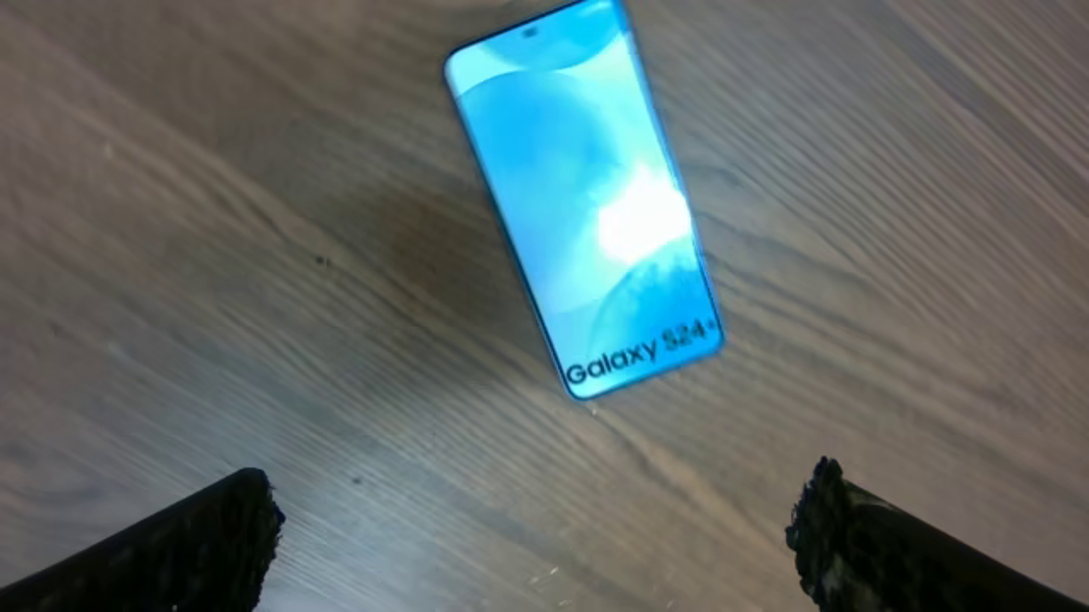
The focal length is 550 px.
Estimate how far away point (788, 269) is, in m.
0.253
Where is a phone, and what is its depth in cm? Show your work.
Pixel: (547, 82)
Endpoints: (506, 230), (674, 165)
Size in the image = sqrt((674 - 506)^2 + (230 - 165)^2) = 180 px
Physical size ≈ 7.5 cm
Distance = focal length * physical size / size in the image = 550 * 7.5 / 180 = 22.9 cm
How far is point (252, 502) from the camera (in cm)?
8.9
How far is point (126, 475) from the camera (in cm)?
25.6
